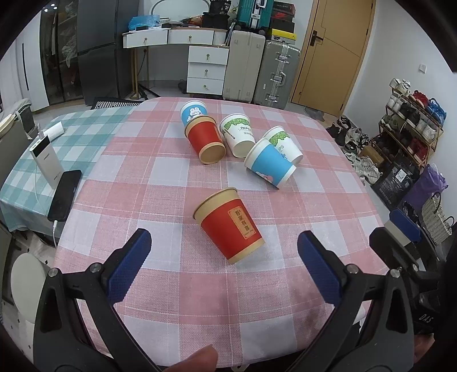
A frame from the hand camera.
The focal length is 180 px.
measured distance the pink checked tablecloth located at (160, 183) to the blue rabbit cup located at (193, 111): 19.2 cm.
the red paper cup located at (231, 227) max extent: 8.5 cm.
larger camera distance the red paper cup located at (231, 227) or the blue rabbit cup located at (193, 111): The blue rabbit cup.
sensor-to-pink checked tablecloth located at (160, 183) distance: 30.7 cm.
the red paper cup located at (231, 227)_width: 6.0 cm.
